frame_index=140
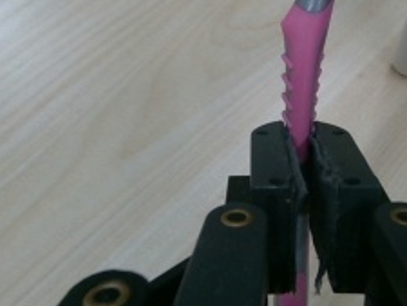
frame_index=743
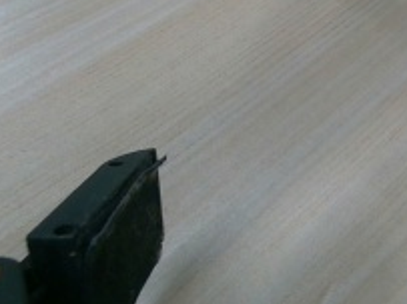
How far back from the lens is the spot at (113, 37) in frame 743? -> 166 millimeters
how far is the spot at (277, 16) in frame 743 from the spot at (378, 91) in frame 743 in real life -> 50 millimeters
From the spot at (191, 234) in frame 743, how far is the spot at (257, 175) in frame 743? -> 27 millimeters
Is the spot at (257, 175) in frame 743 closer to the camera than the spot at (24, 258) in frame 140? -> Yes
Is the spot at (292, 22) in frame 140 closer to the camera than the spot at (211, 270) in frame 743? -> Yes
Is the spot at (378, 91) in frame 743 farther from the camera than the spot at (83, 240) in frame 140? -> No
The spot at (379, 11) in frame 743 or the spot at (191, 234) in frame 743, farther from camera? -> The spot at (379, 11) in frame 743
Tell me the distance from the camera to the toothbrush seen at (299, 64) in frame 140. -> 87 millimeters
